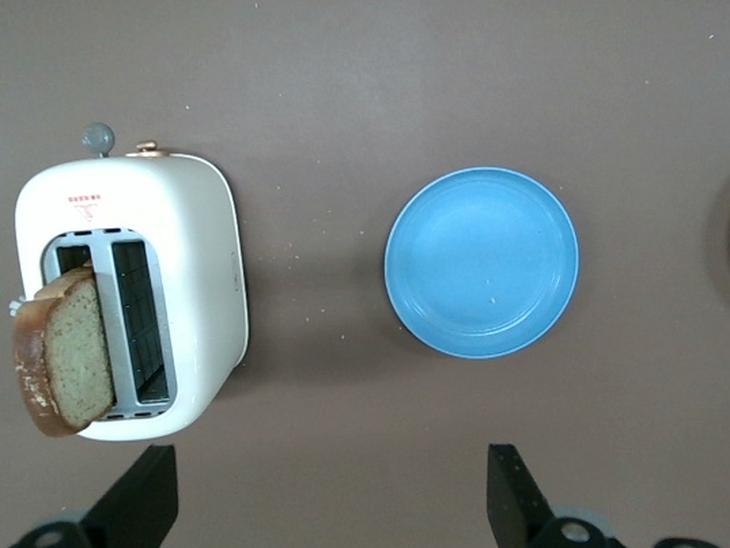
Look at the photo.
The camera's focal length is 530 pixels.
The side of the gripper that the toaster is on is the left.
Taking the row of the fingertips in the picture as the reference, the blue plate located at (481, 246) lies above it.
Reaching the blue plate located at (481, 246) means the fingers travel 12.9 cm right, 3.9 cm up and 39.1 cm forward.
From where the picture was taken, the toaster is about 38.6 cm away.
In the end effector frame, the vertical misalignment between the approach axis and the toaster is 7.3 cm up.
